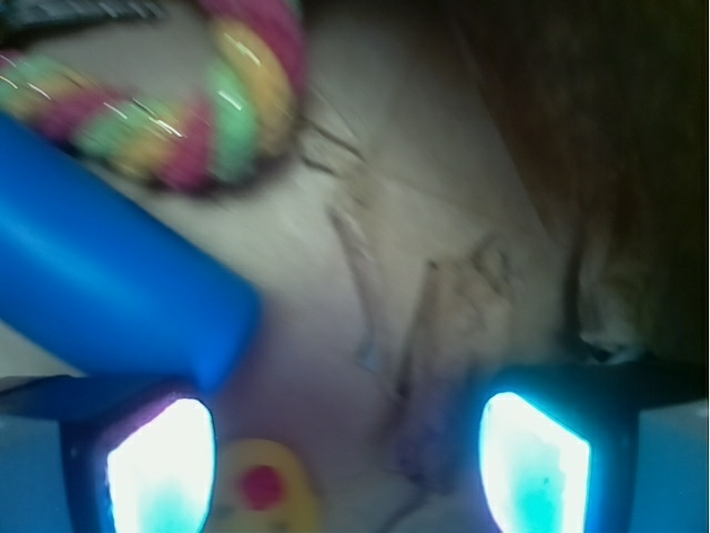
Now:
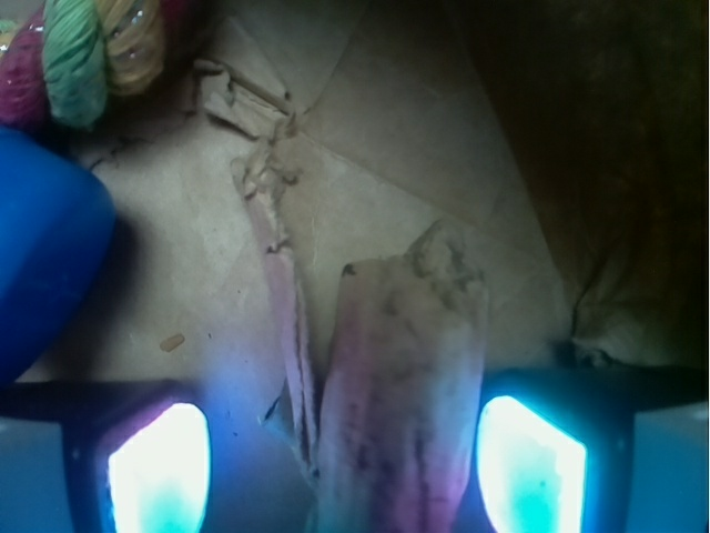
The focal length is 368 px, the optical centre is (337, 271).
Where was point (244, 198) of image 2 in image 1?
[335, 218]
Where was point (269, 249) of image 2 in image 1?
[352, 250]
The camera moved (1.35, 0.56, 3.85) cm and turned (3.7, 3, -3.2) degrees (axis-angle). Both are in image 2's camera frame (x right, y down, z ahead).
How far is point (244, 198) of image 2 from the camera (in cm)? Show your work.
Same point in image 1: (335, 218)
Lens distortion: small
Without the rotation = (335, 218) rotated by (-3.7, -3, 3.2) degrees = (318, 241)
Parallax in x = 318 - 244 = 74 px
Pixels from centre = 318 - 337 = -19 px
Depth = (focal length · move right - pixels from centre · move ahead) / parallax = (368 · 1.35 - (-19) · 3.85) / 74 = (496.8 - (-73.15)) / 74 = 569.95 / 74 = 7.7 cm
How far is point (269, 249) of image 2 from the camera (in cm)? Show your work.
Same point in image 1: (352, 250)
Lens distortion: small
Without the rotation = (352, 250) rotated by (-3.7, -3, 3.2) degrees = (333, 274)
Parallax in x = 333 - 269 = 64 px
Pixels from centre = 333 - 337 = -4 px
Depth = (focal length · move right - pixels from centre · move ahead) / parallax = (368 · 1.35 - (-4) · 3.85) / 64 = (496.8 - (-15.4)) / 64 = 512.2 / 64 = 8.0 cm
